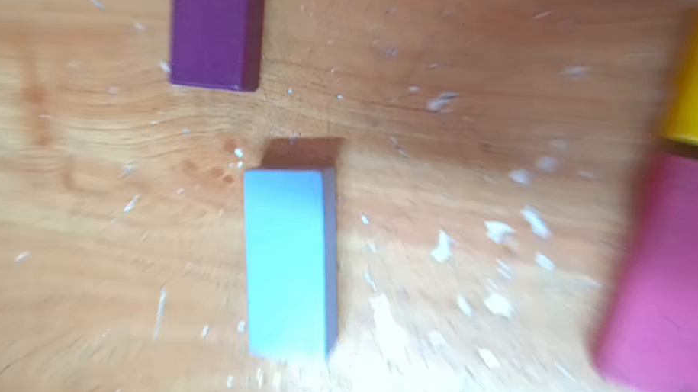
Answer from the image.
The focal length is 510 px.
### Which one, the light blue block at (289, 267) or the magenta block at (689, 274), is not the leftmost of the two?
the magenta block

### Suppose the magenta block at (689, 274) is moved to where the light blue block at (289, 267) now sits. Which way does it go in the image, right or left?
left

